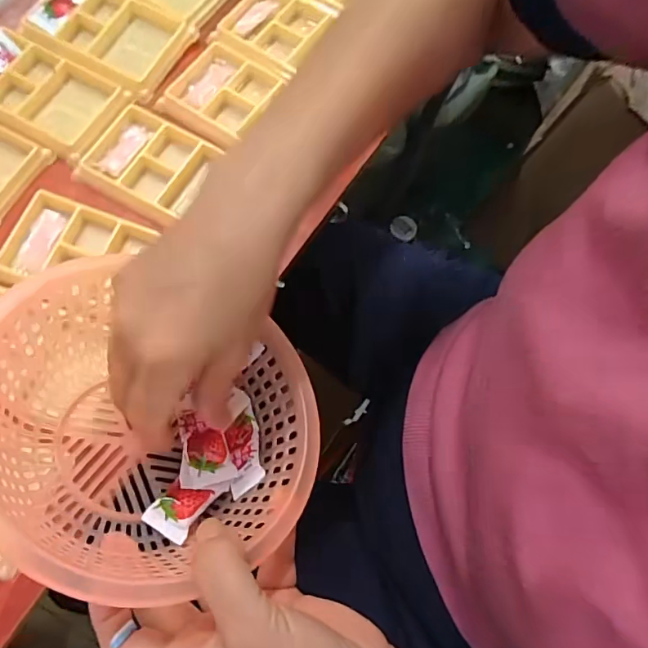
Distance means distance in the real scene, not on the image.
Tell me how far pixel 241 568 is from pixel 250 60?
388mm

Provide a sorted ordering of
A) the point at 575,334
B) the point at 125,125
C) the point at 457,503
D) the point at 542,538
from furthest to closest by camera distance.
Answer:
the point at 125,125 > the point at 457,503 > the point at 575,334 > the point at 542,538

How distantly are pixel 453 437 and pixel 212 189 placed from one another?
217 millimetres

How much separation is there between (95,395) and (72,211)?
16.0cm

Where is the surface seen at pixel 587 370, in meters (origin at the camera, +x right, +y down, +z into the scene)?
(0.112, 0.023, 0.232)

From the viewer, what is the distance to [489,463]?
272 mm

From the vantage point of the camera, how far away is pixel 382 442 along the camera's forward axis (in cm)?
46.6

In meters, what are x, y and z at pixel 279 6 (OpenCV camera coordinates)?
(-0.045, -0.267, 0.452)

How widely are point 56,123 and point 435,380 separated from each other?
1.176 ft

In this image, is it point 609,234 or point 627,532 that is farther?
point 609,234

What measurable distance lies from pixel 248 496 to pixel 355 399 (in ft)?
0.783

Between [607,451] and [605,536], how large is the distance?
3.3 cm

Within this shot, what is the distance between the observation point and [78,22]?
41.0 centimetres

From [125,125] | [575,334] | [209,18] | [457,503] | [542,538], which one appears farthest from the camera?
[209,18]

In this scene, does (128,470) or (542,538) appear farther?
(128,470)

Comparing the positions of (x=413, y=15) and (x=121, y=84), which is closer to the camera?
(x=413, y=15)

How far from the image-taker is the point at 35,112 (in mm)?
370

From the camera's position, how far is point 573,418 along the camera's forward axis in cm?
22.8

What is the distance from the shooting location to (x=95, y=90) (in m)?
0.395

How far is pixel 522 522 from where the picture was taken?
0.763ft

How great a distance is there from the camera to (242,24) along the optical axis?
441 millimetres

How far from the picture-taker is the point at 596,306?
0.787 feet

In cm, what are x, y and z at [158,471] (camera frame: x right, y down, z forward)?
(-9.7, 8.7, 25.9)
